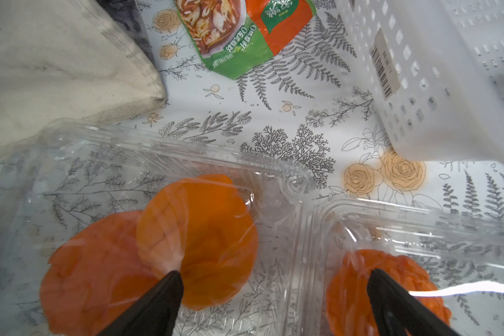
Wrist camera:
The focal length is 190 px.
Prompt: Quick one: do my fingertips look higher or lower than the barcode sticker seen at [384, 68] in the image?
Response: The fingertips are lower in the image.

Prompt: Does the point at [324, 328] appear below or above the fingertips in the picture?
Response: In the picture, the point at [324, 328] is below the fingertips.

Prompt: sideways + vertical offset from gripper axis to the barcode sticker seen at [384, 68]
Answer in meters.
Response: In the gripper's frame, pointing the fingers straight at the barcode sticker seen at [384, 68] calls for a shift of 0.079 m to the right and 0.087 m up.

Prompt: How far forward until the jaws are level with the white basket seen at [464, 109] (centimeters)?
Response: Depth-wise, along the approach, the white basket seen at [464, 109] lies in front of the fingers by 0.9 cm.

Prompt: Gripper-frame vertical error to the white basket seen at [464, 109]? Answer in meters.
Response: For the arm to point straight at the white basket seen at [464, 109], its up/down shift in gripper coordinates is 0.075 m up.

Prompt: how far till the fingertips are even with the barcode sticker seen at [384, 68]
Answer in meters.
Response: In the pointing direction, the distance still to close between the jaws and the barcode sticker seen at [384, 68] is 0.089 m.

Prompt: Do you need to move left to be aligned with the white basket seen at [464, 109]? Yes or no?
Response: no

